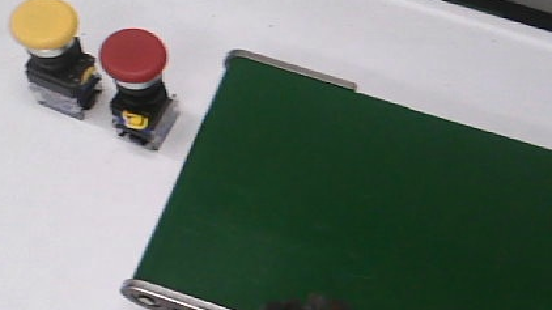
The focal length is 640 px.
If this photo were printed on thin paper and held up to a light, would the yellow cap at (43, 22) look to the left or right of the red button at (134, 55) when seen from the back?
1. left
2. right
2
Which of the image's two halves, right or left, should you print if you want the red button at (134, 55) out of the print?
1. left
2. right
2
